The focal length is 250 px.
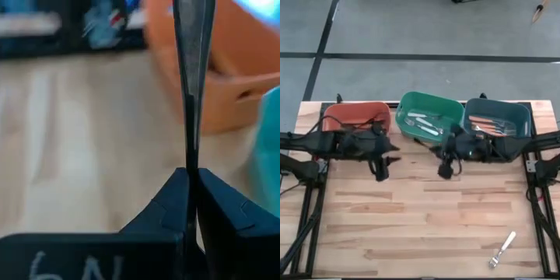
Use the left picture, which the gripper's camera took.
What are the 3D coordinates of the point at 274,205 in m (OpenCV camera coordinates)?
(0.141, 0.070, 0.251)

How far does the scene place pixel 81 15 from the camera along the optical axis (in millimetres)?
488

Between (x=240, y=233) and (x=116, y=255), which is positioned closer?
(x=116, y=255)

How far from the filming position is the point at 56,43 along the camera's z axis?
1.718ft

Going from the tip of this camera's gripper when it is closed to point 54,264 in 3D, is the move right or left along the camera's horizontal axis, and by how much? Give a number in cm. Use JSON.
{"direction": "left", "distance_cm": 3.7}

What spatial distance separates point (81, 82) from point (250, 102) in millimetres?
296

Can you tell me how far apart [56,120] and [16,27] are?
0.962ft

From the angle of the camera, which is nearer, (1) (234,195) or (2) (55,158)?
(1) (234,195)

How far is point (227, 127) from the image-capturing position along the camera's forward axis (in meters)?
0.390

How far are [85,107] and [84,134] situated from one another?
0.059 metres

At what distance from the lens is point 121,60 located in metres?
0.521

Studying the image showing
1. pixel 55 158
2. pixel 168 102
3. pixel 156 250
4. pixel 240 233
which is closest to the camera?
pixel 156 250

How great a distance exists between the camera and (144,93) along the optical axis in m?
0.458

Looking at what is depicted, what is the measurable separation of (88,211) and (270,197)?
211mm

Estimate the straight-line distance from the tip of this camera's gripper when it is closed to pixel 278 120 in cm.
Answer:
27.0

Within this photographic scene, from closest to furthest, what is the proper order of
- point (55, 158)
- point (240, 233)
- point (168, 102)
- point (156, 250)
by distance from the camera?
1. point (156, 250)
2. point (240, 233)
3. point (55, 158)
4. point (168, 102)

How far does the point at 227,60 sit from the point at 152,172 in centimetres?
31.3

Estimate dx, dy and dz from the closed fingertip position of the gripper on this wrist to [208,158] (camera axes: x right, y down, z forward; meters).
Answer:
(0.076, 0.009, 0.257)

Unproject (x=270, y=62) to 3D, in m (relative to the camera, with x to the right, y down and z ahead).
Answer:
(0.224, -0.133, 0.406)

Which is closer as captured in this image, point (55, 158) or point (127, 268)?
point (127, 268)

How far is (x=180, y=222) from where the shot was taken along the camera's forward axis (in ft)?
0.205

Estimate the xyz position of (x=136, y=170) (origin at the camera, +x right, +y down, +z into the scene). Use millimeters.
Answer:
(-4, 42, 353)

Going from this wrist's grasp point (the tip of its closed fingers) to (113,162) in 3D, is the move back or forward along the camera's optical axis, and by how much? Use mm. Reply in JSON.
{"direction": "forward", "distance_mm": 255}

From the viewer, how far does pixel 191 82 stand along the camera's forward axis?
9.5 cm

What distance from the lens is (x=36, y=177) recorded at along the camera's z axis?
34.9 centimetres

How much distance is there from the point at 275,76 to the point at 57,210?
12.54 inches

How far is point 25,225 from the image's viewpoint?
30.8 centimetres
